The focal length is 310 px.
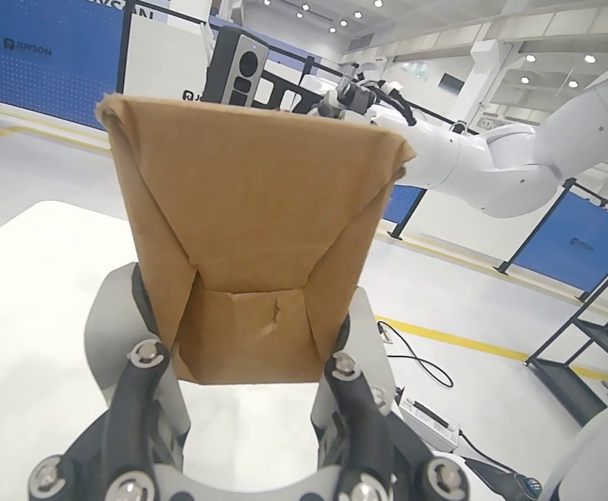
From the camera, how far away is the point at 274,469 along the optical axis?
0.261 m

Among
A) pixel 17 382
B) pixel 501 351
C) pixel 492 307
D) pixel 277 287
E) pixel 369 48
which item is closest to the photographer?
pixel 277 287

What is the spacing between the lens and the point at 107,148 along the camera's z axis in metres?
2.648

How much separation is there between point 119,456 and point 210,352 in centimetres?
4.9

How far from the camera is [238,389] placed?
12.77 inches

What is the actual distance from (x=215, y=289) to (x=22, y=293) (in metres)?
0.359

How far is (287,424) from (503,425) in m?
1.627

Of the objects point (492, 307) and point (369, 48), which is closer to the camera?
point (492, 307)

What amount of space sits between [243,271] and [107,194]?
2276mm

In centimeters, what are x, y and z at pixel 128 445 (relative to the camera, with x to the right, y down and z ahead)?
(-3.8, 4.3, 5.8)

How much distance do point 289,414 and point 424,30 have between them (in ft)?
22.037

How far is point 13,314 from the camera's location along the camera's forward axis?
272 millimetres

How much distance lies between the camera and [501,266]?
386.7cm

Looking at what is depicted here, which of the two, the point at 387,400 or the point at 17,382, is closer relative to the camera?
the point at 387,400

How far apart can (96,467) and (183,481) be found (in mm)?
29

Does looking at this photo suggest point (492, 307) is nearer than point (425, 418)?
No

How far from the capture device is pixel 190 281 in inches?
3.68

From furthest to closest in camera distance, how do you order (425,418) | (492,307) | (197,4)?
(197,4) → (492,307) → (425,418)

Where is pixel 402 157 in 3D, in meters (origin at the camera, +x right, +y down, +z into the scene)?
(0.024, -0.023, 0.085)

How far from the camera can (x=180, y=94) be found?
2603 millimetres

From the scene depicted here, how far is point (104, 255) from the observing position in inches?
16.61

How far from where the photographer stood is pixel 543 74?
492.1 cm

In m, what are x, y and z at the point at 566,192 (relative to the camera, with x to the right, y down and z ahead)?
(2.655, -0.585, 3.520)
